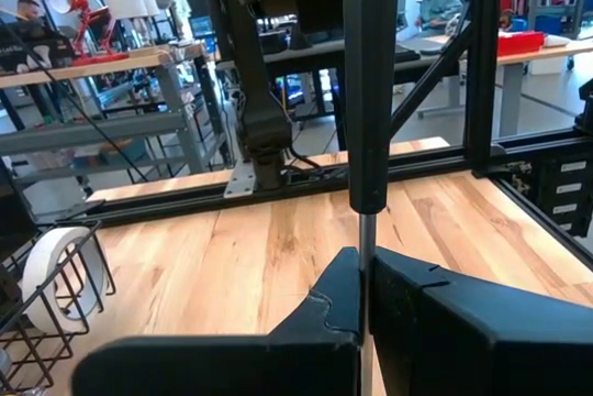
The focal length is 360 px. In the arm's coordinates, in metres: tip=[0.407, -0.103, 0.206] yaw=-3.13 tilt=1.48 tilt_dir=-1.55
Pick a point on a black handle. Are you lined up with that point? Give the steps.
Black handle: pixel (366, 110)
Going straight down, the gripper lands: below the picture
Gap right in the picture: about 0.003 m
Gap up in the picture: about -0.012 m (measured in the arm's xy plane; from this camera angle, the point appears above the landing spot)
Picture right, in the arm's axes = (cos(yaw), sin(yaw)) = (cos(-3.13), sin(-3.13)) = (-1.000, -0.012)
Picture up, in the arm's axes = (-sin(yaw), cos(yaw)) = (0.012, -1.000)
Move = gap right * picture right + gap up * picture up = 0.003 * (-1.000, -0.012) + (-0.012) * (0.012, -1.000) = (-0.003, 0.012) m
Goal = tip + move = (0.407, -0.103) + (-0.003, 0.012) = (0.404, -0.091) m
Length of the move = sqrt((-0.003)^2 + 0.012^2) = 0.012 m
Lined up (within 0.02 m)? 0.012 < 0.02, so yes
